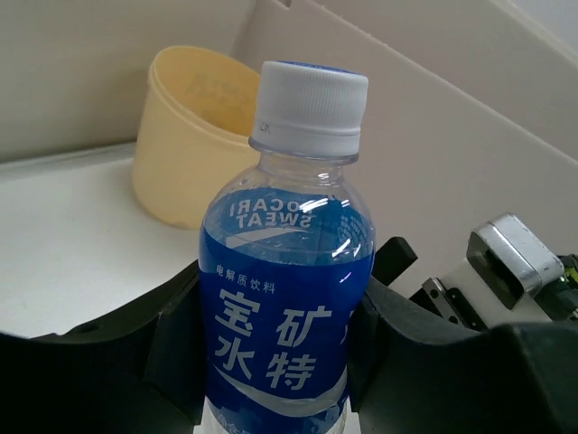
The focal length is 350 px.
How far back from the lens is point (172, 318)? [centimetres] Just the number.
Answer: 9.1
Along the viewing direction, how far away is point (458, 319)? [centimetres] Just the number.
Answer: 22.5
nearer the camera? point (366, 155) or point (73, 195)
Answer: point (73, 195)
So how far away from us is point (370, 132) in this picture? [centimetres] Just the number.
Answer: 69.5
